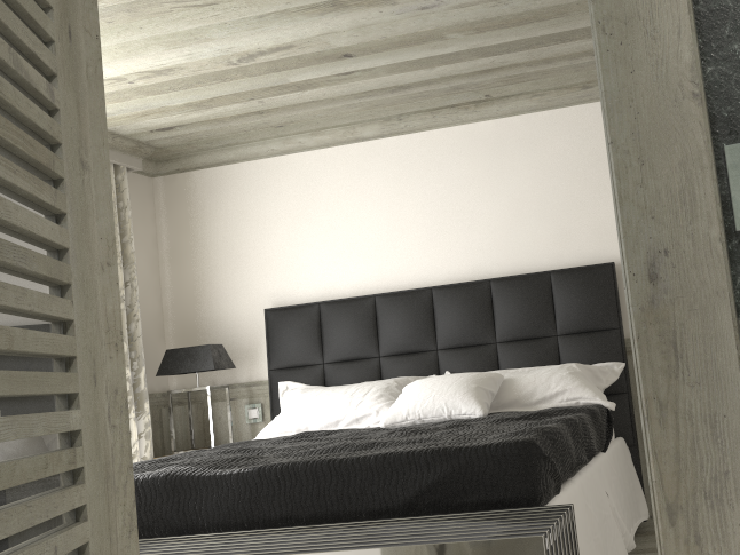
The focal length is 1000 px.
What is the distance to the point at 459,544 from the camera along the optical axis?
9.57 ft

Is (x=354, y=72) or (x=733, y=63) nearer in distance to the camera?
(x=733, y=63)

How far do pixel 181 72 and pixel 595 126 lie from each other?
103 inches

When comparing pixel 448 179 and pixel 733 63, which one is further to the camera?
pixel 448 179

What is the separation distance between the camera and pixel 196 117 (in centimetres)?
634

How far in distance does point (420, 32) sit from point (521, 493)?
2.59 meters

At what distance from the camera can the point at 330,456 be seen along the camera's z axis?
3.87m

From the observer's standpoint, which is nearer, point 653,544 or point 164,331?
point 653,544

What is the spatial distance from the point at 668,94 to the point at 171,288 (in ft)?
20.3

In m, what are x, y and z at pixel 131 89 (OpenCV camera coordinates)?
(-1.30, -1.04, 5.69)

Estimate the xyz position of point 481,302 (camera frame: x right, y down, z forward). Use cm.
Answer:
(72, 16, 644)

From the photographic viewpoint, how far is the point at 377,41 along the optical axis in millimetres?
5198

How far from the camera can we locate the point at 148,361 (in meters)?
7.12

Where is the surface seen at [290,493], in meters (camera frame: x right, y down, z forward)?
(-0.29, 0.80, 3.80)

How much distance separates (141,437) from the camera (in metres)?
6.68

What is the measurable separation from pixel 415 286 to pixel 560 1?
2.47 meters

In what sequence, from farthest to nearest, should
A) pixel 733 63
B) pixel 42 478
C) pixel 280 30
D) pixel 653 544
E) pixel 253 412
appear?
pixel 253 412
pixel 653 544
pixel 280 30
pixel 42 478
pixel 733 63

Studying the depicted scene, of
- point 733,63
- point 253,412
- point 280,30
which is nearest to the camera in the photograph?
point 733,63

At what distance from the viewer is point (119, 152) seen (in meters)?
6.74

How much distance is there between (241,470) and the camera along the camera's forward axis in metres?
3.89

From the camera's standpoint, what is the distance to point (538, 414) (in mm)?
4891

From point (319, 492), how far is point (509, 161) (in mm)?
3394

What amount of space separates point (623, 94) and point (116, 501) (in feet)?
4.17
